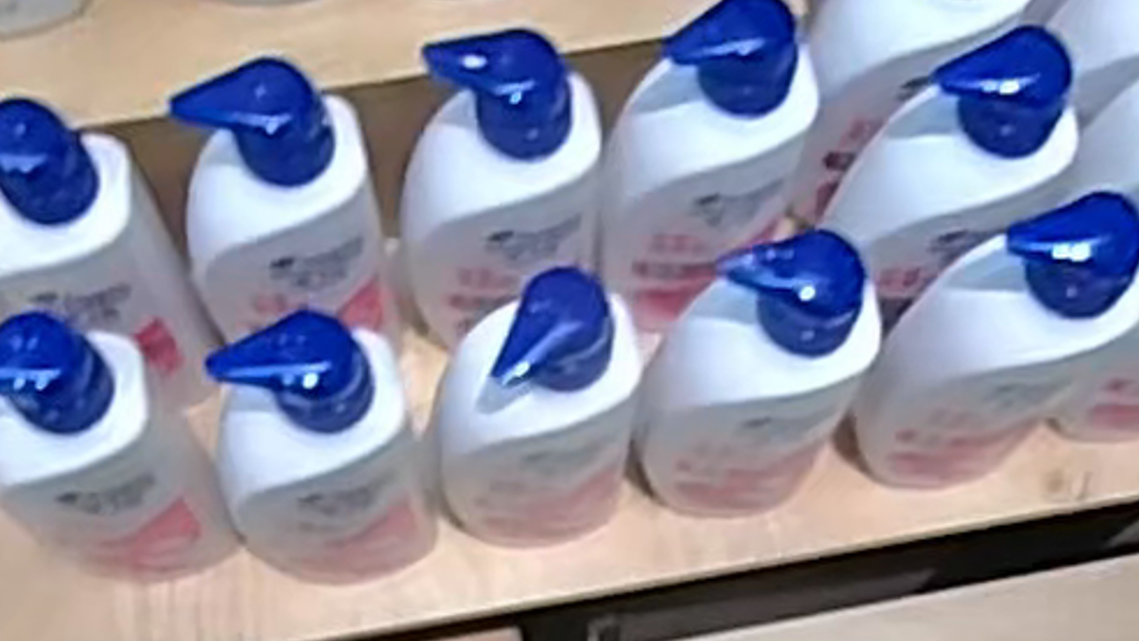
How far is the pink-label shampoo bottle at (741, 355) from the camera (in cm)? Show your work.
Edge pixels: (841, 236), (671, 511)
True size ≈ 12.9 cm
Size in pixels = sqrt((841 - 671)^2 + (511 - 236)^2) = 323 px
Focal length ≈ 1560 px
Distance = focal length * true size / size in pixels = 1560 * 12.9 / 323 = 62.3 cm
